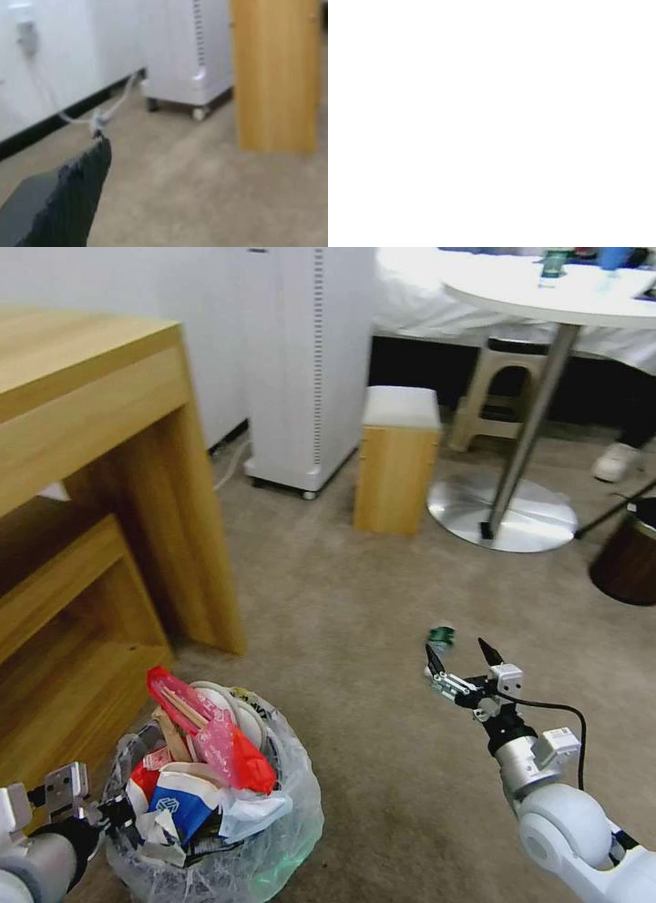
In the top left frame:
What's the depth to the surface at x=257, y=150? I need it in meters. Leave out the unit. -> 1.0
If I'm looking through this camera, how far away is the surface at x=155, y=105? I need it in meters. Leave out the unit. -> 1.4
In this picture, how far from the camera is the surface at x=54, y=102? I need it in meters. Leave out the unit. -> 1.4
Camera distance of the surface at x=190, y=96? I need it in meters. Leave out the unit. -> 1.2
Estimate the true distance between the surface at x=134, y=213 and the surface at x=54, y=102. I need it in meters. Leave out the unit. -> 0.7
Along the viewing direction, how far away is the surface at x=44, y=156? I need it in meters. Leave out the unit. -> 1.2
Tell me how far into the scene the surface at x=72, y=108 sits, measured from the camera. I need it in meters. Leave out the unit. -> 1.5
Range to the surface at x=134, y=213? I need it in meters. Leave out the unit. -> 0.8
